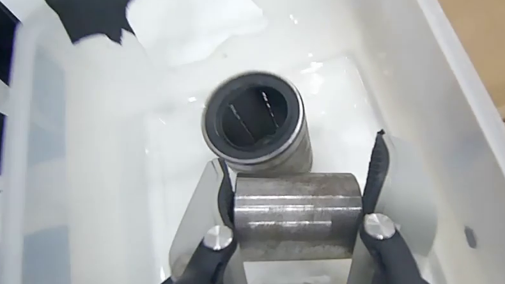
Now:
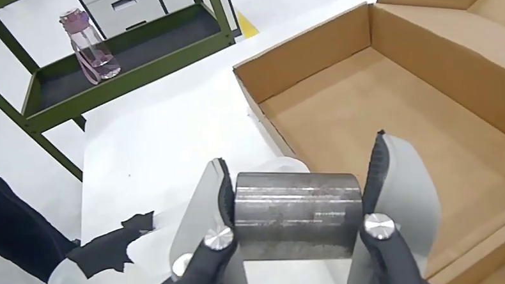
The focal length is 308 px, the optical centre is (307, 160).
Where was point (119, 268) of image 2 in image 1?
[116, 39]
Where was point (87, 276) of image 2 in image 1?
[73, 37]
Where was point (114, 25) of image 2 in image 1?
out of view
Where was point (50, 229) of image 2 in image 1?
hidden
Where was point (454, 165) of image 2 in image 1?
out of view
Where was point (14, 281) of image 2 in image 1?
out of view
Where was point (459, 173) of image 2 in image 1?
out of view
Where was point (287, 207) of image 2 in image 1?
moved
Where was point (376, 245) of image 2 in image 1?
on the gripper
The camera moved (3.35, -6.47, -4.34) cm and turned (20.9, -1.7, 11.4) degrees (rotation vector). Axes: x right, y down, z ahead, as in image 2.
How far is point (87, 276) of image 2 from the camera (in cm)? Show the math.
In image 1: (73, 37)
Lens distortion: too large to triangulate
Depth ≈ 21.8 cm
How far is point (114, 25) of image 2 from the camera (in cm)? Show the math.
In image 1: out of view, so can't triangulate
Depth ≈ 162.2 cm
